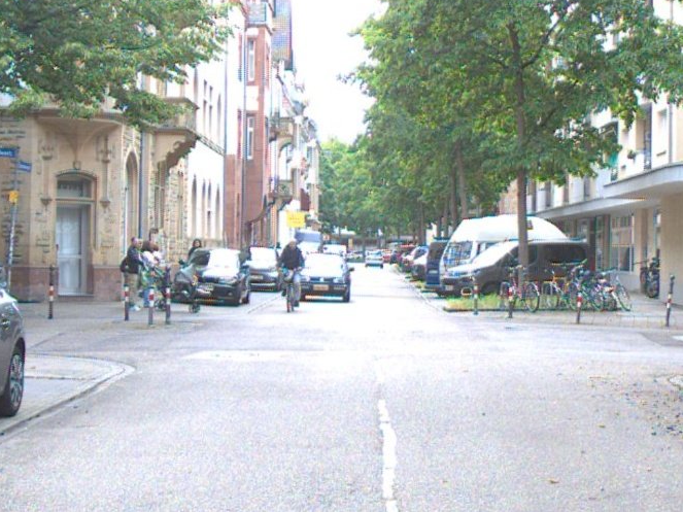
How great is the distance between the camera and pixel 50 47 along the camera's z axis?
33.1m

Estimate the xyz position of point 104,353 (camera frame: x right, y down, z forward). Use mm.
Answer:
(-3404, 1339, 23915)

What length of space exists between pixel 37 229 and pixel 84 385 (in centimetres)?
2343

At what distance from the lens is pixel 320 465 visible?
459 inches

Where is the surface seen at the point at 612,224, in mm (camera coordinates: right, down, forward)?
(11182, -1246, 68572)

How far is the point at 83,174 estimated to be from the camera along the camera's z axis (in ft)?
139

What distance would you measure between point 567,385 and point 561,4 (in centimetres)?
2472

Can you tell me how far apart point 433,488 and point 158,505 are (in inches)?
68.7

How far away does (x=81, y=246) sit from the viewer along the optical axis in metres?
42.6

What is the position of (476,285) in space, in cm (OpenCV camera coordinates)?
(315, 66, 3885)

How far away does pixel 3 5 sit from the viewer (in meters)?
31.4

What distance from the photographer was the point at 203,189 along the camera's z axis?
63.3m

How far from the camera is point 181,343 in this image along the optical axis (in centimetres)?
2561

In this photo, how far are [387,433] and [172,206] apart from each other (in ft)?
133

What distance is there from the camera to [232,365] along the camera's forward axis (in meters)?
21.5

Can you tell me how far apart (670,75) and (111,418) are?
28.8 meters

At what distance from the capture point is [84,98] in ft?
116

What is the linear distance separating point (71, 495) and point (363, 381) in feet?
27.5
